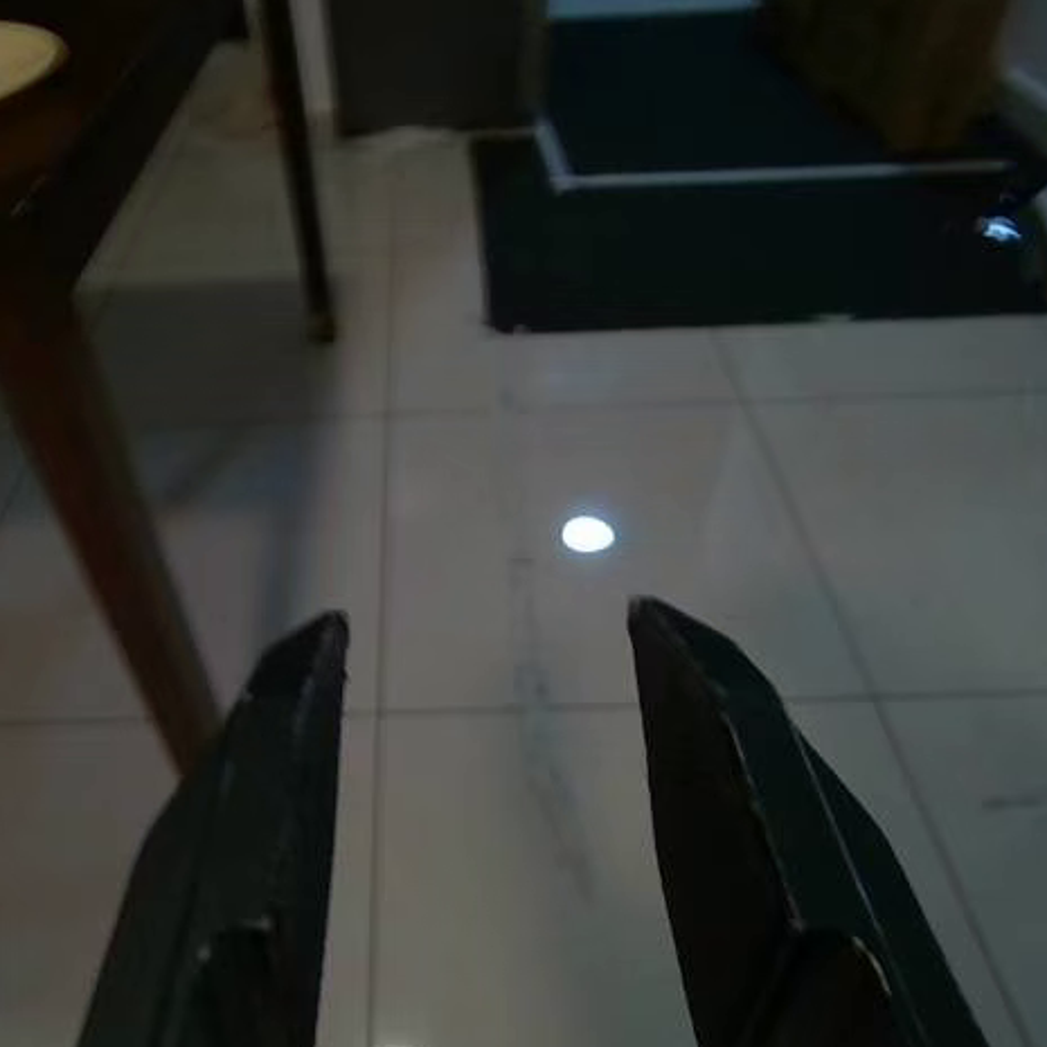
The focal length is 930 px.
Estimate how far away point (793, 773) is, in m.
0.077
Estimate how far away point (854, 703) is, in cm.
99.8
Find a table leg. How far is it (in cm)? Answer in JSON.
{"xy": [32, 336], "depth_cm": 48.4}
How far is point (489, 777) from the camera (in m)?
0.961
